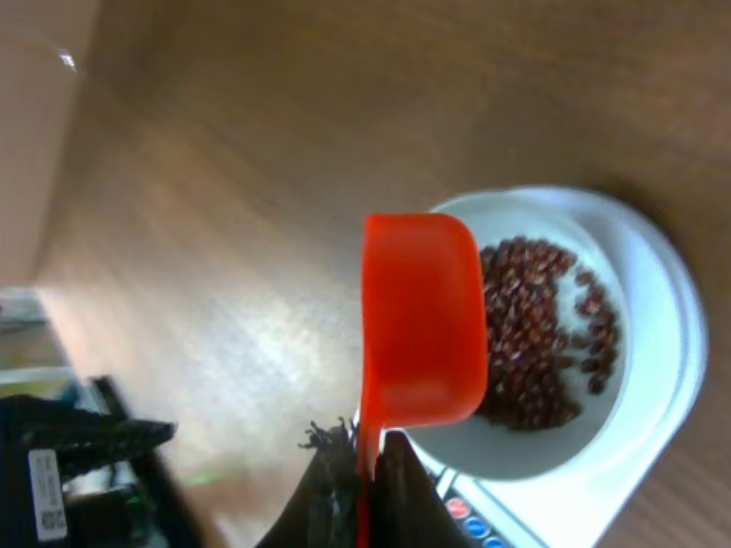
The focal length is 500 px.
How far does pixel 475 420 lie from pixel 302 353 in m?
0.193

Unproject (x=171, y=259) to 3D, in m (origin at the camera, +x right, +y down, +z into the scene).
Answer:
(-0.216, -0.016, 0.554)

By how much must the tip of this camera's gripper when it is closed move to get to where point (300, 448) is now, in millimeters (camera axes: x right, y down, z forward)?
(-53, 105, 302)

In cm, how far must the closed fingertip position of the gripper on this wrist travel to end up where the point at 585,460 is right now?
11.5

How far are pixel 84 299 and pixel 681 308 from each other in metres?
0.742

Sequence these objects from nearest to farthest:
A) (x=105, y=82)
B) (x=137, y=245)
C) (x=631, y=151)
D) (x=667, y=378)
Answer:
(x=667, y=378), (x=631, y=151), (x=137, y=245), (x=105, y=82)

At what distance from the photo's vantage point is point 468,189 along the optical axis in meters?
0.311

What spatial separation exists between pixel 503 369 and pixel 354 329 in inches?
5.85

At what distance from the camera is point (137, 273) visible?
0.606m

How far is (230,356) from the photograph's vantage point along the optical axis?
46.8cm

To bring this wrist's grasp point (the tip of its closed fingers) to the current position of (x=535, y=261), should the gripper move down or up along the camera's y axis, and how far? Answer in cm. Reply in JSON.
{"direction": "up", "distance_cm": 4.1}

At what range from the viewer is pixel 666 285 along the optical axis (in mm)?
204

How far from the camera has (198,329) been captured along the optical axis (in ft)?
1.664

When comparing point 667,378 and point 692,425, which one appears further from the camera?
point 692,425

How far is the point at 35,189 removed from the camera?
83.4 cm

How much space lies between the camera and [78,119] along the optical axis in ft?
2.539

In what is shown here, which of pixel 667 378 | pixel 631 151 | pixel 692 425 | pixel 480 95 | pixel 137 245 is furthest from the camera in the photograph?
pixel 137 245

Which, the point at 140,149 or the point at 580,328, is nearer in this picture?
the point at 580,328

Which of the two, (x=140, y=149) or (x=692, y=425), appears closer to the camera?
(x=692, y=425)

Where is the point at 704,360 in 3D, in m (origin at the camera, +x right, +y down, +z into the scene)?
(0.149, 0.038, 0.213)

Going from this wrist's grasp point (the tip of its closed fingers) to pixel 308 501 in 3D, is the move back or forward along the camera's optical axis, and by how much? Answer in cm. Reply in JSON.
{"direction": "back", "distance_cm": 3.0}

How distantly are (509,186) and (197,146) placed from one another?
36.6 centimetres

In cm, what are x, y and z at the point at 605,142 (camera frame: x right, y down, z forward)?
(12.7, -7.0, 25.8)

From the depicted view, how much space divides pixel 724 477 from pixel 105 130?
0.772m

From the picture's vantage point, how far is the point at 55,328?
0.791 meters

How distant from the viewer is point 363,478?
0.075 metres

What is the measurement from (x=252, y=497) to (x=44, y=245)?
65.4 centimetres
